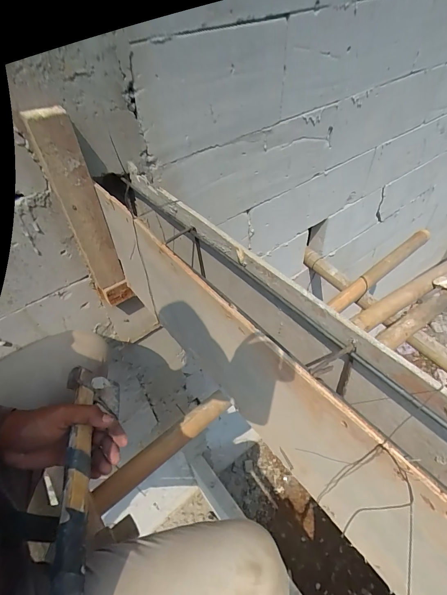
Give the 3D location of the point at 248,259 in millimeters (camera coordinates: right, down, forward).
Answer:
(32, -49, 411)

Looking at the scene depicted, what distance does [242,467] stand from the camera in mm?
2476

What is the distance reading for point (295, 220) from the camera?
1.12 meters

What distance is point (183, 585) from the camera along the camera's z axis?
335 millimetres

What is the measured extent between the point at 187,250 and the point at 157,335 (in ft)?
1.48

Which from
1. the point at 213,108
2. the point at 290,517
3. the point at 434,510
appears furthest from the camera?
the point at 290,517

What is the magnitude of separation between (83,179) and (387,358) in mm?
519

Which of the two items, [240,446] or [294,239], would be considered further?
[240,446]

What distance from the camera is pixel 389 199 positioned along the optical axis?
149.2 centimetres

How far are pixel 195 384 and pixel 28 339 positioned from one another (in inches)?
29.70

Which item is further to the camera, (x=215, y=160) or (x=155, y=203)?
(x=215, y=160)

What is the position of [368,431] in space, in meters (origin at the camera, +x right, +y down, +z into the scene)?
(0.114, 0.105, 0.251)

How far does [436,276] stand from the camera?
112.9 centimetres

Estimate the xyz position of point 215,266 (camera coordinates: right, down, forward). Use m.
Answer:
(-0.013, -0.049, 0.509)

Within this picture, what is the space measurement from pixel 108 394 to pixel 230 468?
2.33 m

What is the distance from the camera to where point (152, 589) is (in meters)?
0.33

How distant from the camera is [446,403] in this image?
0.888ft

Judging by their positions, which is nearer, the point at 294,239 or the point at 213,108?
the point at 213,108

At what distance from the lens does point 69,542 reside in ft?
1.08

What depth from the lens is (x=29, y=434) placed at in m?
0.39

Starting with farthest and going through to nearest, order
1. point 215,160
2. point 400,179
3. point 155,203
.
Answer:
1. point 400,179
2. point 215,160
3. point 155,203

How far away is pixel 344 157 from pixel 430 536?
1060 millimetres

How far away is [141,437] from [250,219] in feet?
3.15
